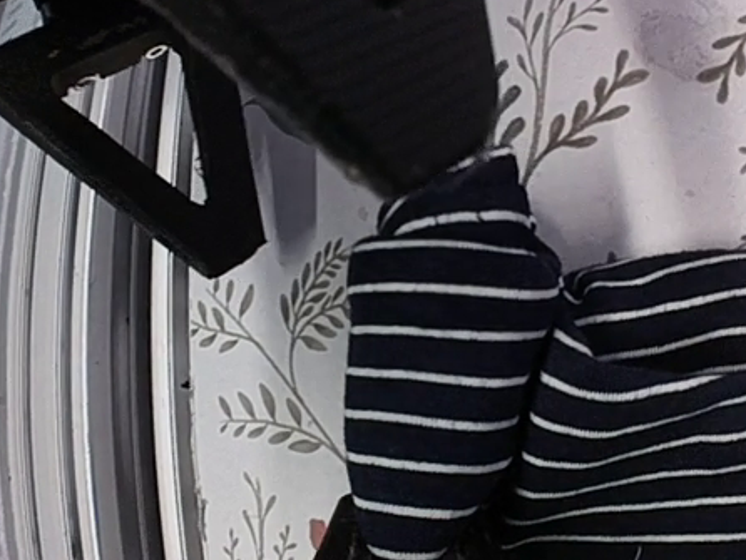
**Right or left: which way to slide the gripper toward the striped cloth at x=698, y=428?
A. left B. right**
B

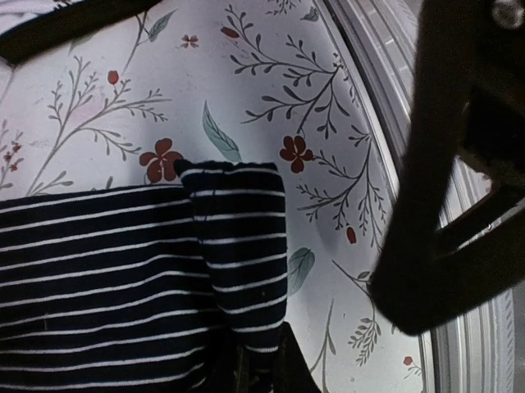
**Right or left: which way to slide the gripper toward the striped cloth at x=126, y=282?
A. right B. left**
B

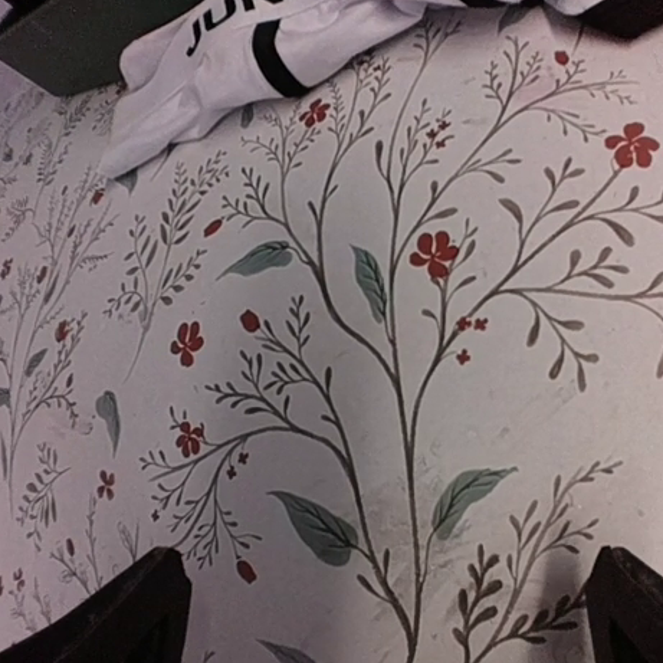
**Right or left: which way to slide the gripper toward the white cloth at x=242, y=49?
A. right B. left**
B

